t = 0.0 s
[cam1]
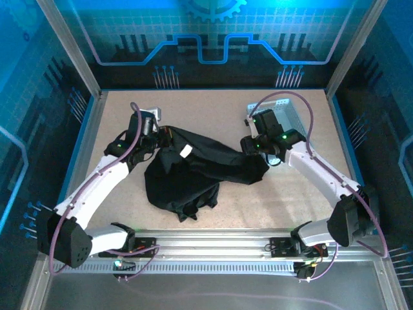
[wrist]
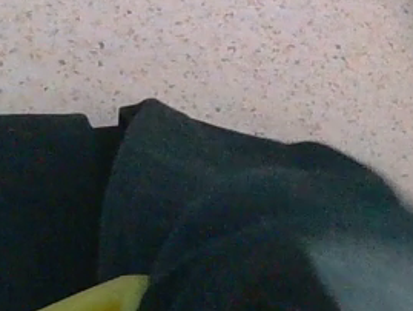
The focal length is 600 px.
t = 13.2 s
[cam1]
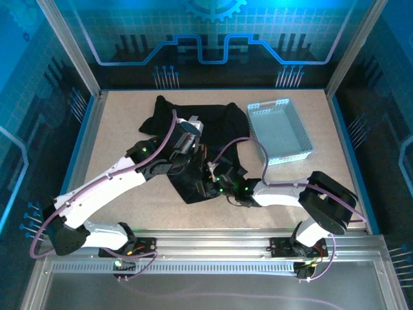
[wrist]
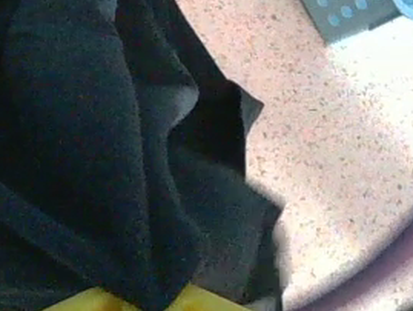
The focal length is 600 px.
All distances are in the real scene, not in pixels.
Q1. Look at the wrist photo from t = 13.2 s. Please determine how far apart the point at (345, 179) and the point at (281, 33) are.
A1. Approximately 107 millimeters.

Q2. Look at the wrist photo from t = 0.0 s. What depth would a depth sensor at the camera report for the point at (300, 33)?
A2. Around 406 millimeters.

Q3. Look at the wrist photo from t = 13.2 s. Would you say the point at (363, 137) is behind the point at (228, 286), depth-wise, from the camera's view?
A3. yes

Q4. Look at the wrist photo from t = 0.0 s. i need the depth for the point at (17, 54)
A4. 316 millimeters, roughly.

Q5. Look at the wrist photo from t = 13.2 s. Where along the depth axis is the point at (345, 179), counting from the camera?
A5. I'd say 412 millimeters.

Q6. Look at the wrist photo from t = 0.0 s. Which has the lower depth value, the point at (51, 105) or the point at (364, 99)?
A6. The point at (51, 105) sits closer.

